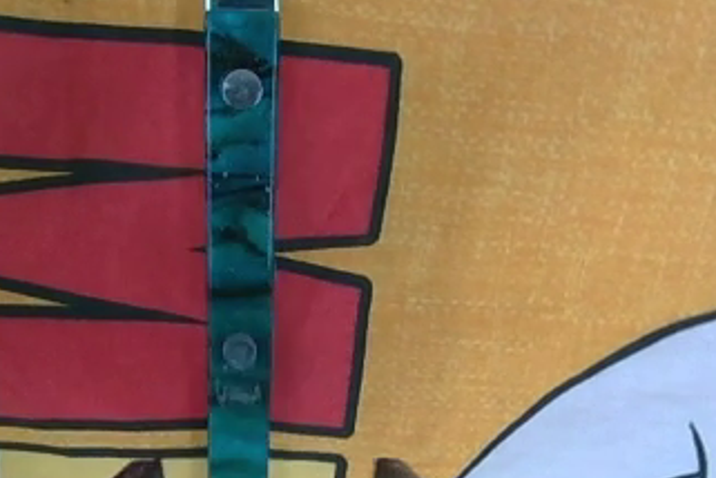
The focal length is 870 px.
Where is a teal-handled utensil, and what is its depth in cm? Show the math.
Position in the image: (239, 166)
Endpoints: (208, 215), (273, 215)
Apparent size = 273 - 208 = 65 px
Actual size ~ 1.1 cm
Distance from the camera = focal length * actual size / apparent size = 870 * 1.1 / 65 = 14.7 cm
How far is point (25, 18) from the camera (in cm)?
14.2
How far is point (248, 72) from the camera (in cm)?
14.5
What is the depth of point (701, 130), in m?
0.159
